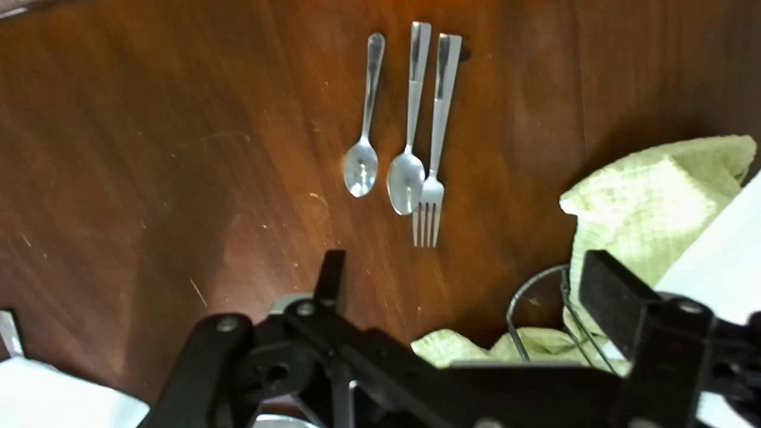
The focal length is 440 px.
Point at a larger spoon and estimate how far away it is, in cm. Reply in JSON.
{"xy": [406, 181], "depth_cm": 40.4}
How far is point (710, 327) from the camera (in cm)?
10.8
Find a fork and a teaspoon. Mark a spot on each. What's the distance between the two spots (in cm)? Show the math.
Fork: pixel (439, 134), depth ≈ 38.9 cm
Teaspoon: pixel (360, 169), depth ≈ 40.2 cm
Gap in the image plane ≈ 7.7 cm
Depth gap = 40.2 − 38.9 = 1.3 cm
Straight-line distance = √(gap in the image plane² + depth gap²) = √(7.7² + 1.3²) = 7.8 cm
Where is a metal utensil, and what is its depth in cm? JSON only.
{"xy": [9, 333], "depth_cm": 45.1}
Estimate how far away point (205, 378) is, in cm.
8.9
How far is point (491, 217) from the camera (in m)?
0.432
